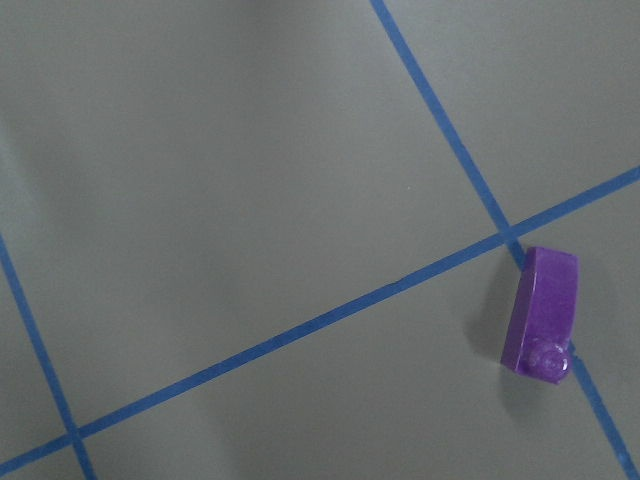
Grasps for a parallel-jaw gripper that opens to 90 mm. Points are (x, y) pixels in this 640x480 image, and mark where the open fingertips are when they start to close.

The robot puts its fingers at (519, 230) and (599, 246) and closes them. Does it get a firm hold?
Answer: No

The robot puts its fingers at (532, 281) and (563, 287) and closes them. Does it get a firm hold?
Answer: No

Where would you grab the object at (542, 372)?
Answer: [[503, 301], [583, 321]]

